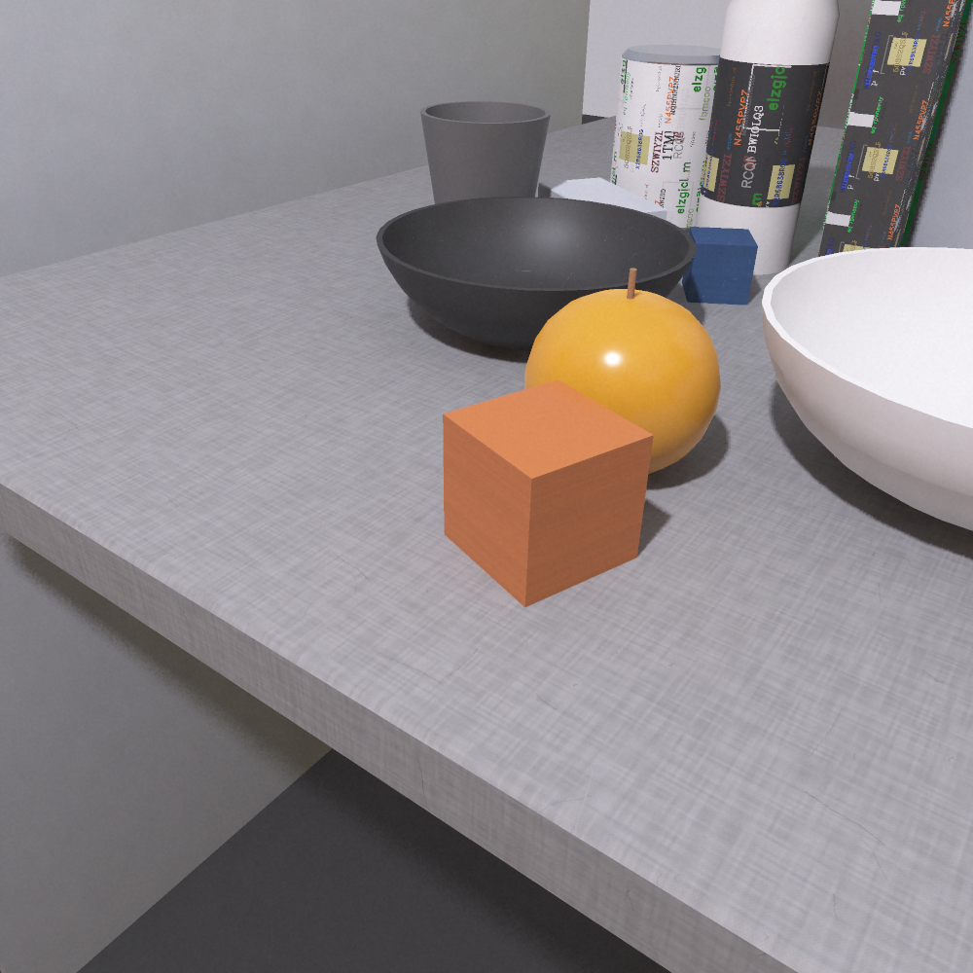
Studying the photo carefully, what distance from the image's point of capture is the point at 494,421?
26.7cm

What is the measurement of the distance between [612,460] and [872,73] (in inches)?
12.46

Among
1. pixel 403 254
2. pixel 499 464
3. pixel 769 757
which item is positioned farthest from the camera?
pixel 403 254

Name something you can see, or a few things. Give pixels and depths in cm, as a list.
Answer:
- can (665,126): 56.1 cm
- block (544,487): 24.4 cm

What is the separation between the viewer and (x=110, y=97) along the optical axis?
628 mm

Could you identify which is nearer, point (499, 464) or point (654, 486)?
point (499, 464)

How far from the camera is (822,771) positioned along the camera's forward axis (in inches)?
8.40

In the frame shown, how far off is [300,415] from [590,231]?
21.6cm

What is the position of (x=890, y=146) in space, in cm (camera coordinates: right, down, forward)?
(20.9, -17.6, 45.3)

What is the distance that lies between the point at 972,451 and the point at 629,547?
3.98 inches

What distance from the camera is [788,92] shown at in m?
0.475

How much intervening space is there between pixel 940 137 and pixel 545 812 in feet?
1.586

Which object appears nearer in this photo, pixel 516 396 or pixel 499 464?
pixel 499 464

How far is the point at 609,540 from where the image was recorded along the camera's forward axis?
0.273 m

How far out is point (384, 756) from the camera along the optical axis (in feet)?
0.775

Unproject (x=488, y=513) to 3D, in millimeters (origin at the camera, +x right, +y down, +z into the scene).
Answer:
(1, 8, 265)

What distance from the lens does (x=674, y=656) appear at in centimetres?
24.7

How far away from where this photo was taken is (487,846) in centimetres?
22.4
